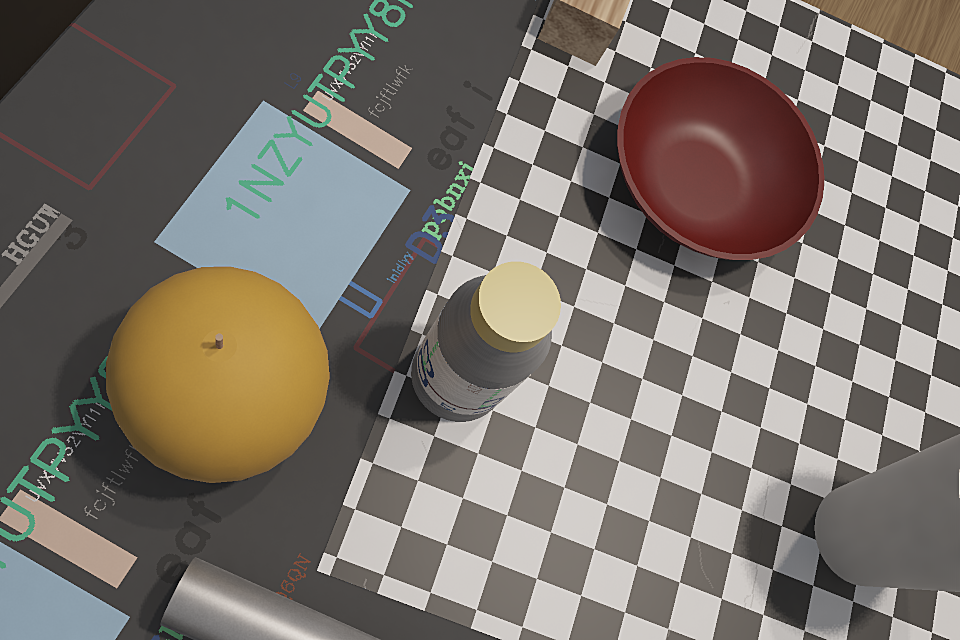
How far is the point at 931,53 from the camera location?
1397 millimetres

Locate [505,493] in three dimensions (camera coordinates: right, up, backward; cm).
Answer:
(1.1, -7.5, -42.2)

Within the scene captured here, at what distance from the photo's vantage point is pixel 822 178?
0.48 metres

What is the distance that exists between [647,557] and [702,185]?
188 millimetres

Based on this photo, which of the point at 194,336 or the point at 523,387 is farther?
the point at 523,387

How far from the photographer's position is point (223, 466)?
0.35 meters

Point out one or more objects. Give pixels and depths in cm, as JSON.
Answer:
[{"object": "bowl", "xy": [720, 159], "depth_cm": 49.9}]

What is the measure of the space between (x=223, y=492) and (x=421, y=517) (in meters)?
0.08

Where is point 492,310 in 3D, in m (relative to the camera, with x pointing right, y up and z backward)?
(0.004, 0.003, -0.338)

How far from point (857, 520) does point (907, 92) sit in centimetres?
26.5

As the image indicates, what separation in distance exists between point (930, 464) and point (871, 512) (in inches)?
1.61

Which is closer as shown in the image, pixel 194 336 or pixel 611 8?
pixel 194 336

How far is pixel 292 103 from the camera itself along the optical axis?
457 mm

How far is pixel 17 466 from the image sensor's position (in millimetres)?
380

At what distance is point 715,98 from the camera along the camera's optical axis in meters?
0.50

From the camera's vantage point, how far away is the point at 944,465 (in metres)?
0.36

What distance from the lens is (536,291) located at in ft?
1.13

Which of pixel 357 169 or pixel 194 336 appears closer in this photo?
pixel 194 336
